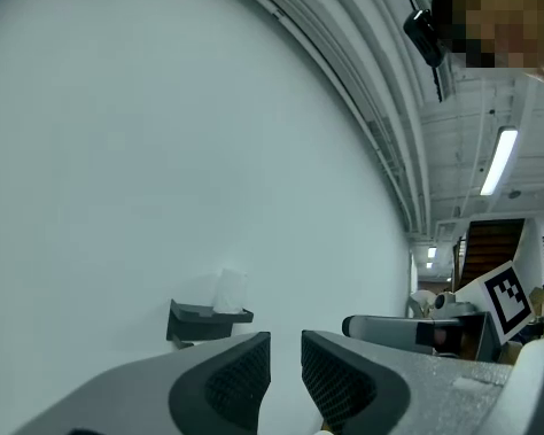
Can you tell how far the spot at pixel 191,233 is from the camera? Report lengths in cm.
41.4 centimeters

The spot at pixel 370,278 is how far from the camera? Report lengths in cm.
127.1 centimeters

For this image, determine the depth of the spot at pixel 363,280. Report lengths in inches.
45.6 inches

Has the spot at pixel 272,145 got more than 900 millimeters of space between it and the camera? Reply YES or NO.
NO

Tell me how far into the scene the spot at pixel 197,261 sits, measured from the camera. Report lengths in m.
0.413 meters

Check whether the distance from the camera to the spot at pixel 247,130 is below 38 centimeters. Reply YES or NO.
NO

